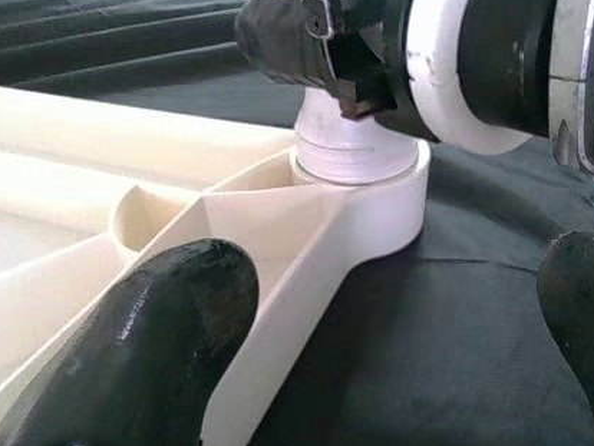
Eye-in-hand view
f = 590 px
[request] Is point (365, 422) in front of point (256, 228), as seen from the camera? Answer yes or no.
[reply] yes
[request] Between point (139, 154) and point (316, 356), which is further from where the shot was taken?
[reply] point (139, 154)
[request] What is the true 3D distance from point (357, 241) to point (365, 422), in cm?
[reply] Around 7.8cm, point to point.
[request] Please tell me the depth of point (412, 65) as seen from the camera. [cm]
[reply] About 13.3cm from the camera.
[request] From where this photo was taken, how far away is point (357, 241), in cm?
[reply] 24.0cm from the camera.
